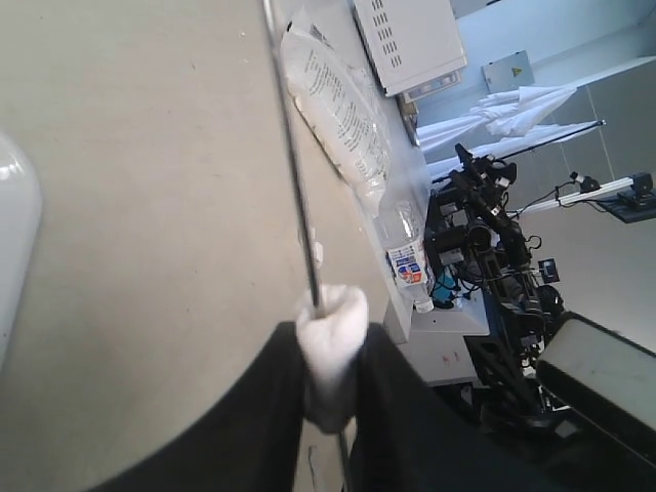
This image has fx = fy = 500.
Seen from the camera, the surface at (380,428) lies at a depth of 81mm.
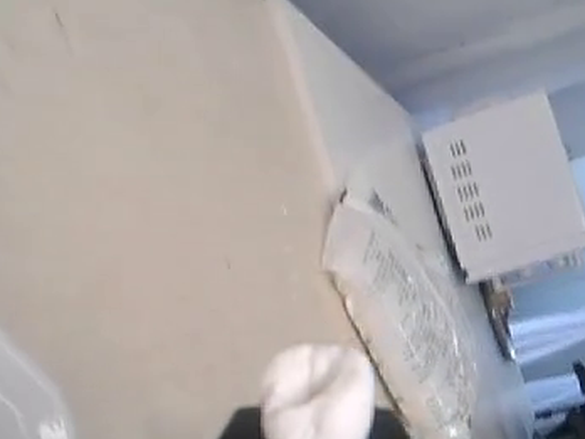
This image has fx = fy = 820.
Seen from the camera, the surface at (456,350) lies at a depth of 835mm.
